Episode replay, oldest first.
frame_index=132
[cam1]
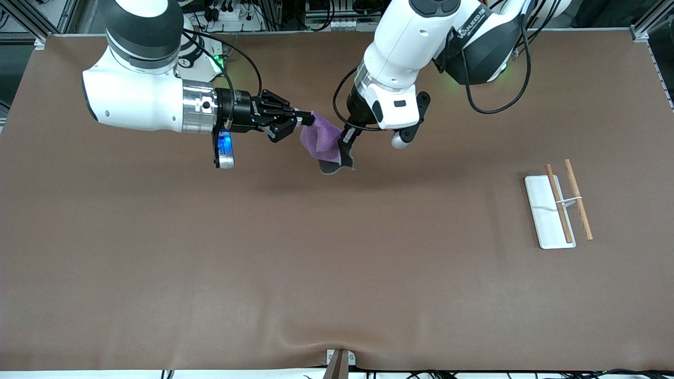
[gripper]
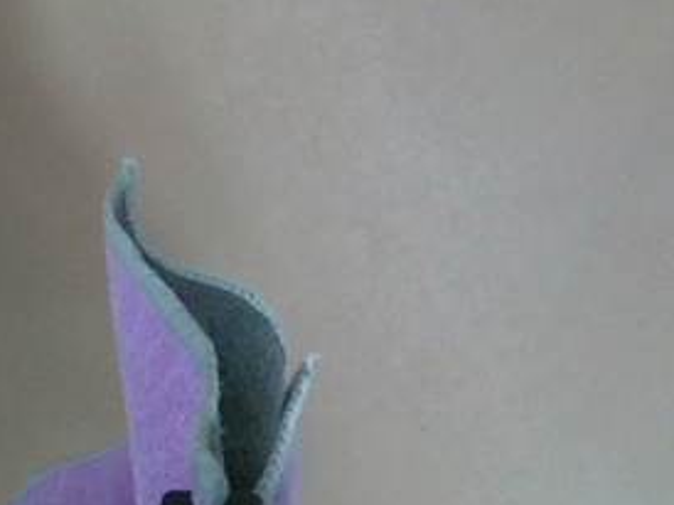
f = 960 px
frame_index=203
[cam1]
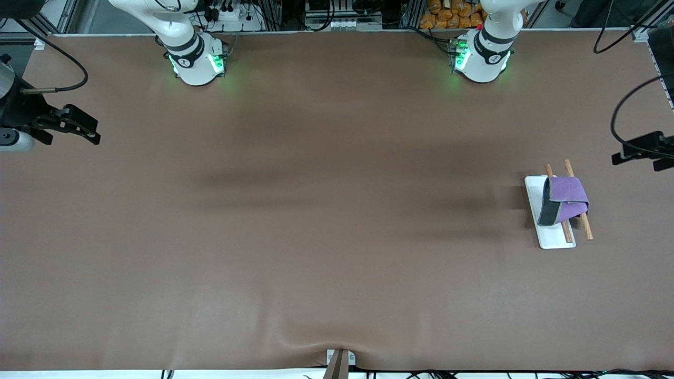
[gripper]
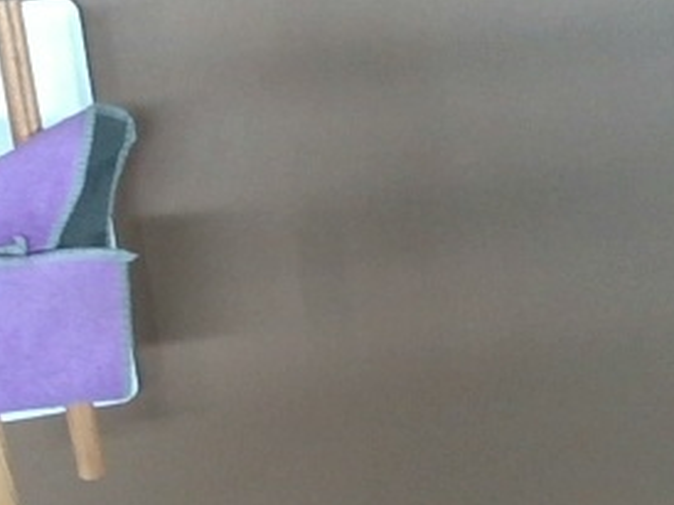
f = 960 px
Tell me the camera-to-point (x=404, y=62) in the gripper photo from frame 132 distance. 53.8 cm
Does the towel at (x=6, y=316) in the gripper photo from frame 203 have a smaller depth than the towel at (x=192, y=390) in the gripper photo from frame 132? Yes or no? No
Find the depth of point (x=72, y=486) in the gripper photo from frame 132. 22.8 cm
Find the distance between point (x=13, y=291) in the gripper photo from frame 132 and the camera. 53.5 cm
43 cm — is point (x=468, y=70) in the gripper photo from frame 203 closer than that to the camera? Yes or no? No
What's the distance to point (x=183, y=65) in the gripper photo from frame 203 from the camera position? 54.0 cm
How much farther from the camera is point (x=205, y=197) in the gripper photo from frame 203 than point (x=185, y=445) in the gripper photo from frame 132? 40.2 cm
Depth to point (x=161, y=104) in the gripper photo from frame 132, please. 51.4 cm
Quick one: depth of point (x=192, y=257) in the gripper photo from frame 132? 55.3 cm
